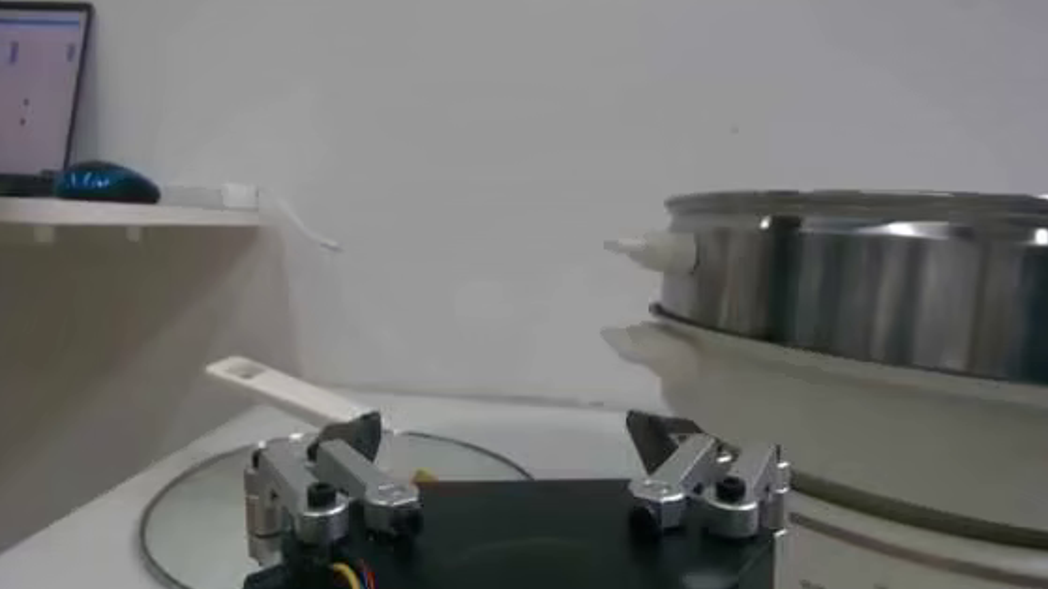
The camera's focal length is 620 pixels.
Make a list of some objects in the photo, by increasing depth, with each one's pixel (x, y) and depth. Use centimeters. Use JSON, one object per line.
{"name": "white spatula", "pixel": [317, 406], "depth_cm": 45.1}
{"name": "blue computer mouse", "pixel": [85, 181], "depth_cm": 54.6}

